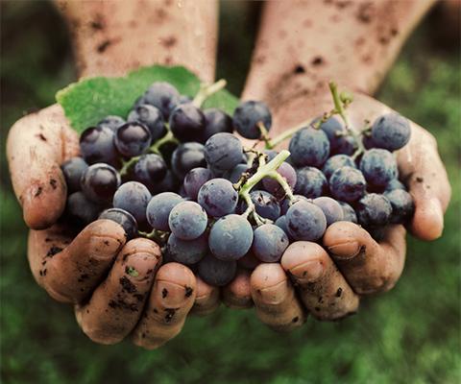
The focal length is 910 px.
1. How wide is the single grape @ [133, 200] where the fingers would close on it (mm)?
18 mm
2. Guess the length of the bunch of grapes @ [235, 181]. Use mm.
144 mm
